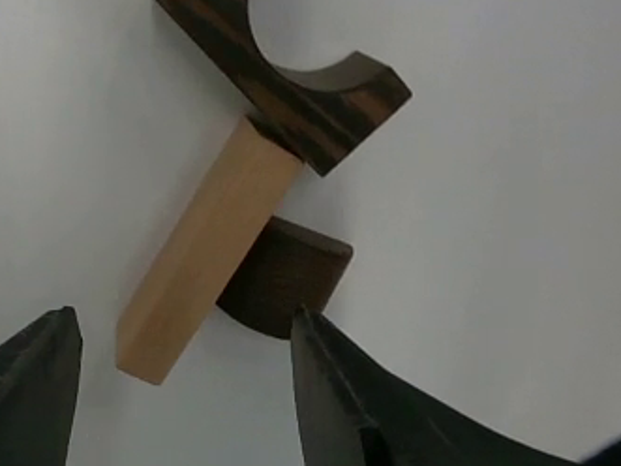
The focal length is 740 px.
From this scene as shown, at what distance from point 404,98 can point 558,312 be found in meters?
0.106

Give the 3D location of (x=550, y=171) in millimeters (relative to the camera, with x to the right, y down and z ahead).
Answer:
(70, -18, 228)

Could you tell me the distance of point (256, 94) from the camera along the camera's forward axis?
171 mm

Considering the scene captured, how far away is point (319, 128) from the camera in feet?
0.582

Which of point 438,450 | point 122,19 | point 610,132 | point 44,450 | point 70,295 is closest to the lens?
point 438,450

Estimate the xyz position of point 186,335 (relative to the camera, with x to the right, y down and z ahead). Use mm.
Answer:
(-34, 28, 195)

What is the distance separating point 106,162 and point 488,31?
11.1 cm

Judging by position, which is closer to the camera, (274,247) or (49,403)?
(49,403)

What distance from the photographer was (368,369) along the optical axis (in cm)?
11.1

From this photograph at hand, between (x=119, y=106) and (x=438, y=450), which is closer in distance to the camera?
(x=438, y=450)

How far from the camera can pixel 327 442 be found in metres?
0.103

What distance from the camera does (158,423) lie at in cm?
23.1

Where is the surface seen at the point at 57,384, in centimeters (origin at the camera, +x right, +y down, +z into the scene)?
(-4.4, 2.6, 12.4)

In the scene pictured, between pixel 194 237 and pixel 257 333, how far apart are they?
0.052 metres

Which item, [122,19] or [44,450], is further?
[122,19]

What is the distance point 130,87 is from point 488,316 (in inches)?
5.25

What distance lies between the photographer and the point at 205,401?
0.760 ft

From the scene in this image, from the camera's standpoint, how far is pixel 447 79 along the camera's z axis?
8.29 inches

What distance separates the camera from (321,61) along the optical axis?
200 mm

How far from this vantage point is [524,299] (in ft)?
0.799

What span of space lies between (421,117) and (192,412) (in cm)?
11.5

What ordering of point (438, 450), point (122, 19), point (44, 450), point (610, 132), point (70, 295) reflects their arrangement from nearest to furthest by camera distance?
1. point (438, 450)
2. point (44, 450)
3. point (122, 19)
4. point (70, 295)
5. point (610, 132)

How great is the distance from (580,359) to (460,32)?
12.0 centimetres
